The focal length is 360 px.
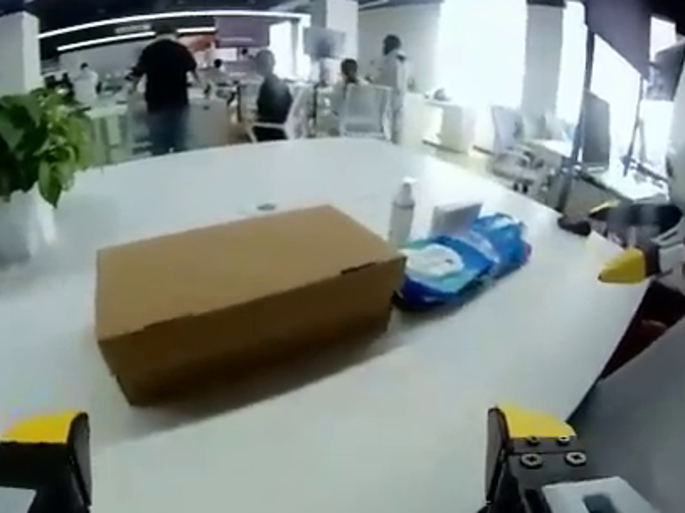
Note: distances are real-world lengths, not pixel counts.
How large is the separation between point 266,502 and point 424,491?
12.1cm

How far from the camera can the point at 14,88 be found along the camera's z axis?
289.1 centimetres

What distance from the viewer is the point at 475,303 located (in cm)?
45.8

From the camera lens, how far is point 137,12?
174.54 inches

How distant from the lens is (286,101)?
2.624 meters

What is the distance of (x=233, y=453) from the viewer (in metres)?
0.243

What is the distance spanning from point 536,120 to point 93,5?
6722 mm

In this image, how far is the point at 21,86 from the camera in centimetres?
296.1

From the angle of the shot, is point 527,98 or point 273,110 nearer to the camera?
point 273,110

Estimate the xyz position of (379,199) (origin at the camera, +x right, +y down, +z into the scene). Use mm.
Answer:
(82, -124, 766)

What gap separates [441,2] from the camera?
4.804 meters

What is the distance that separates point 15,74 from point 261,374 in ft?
18.589

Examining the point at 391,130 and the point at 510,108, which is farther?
the point at 391,130

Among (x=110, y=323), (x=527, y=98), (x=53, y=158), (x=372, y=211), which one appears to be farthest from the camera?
(x=527, y=98)

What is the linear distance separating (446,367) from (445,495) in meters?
0.147

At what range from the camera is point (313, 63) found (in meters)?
3.517

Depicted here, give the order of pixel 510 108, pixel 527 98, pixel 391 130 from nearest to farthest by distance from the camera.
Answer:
1. pixel 510 108
2. pixel 391 130
3. pixel 527 98

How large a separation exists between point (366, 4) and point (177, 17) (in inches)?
140.37

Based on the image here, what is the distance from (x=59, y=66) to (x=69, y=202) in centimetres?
629.2

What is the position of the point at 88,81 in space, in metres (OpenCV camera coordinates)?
(-3.791, -2.759, 3.941)

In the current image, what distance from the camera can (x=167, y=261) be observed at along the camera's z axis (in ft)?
1.030

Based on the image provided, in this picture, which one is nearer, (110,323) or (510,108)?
(110,323)

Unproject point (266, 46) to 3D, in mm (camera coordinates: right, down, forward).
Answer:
(-688, -2113, 3059)
